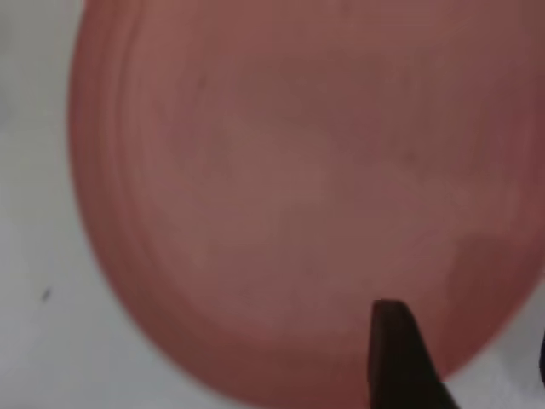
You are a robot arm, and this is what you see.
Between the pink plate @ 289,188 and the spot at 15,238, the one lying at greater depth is the spot at 15,238.
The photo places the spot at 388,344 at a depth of 10.1 cm.
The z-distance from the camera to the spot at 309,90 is 19.3 cm.
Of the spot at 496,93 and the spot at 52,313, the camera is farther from the spot at 52,313.
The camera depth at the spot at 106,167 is 24.7 cm.
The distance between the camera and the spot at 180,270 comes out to 23.4 cm.
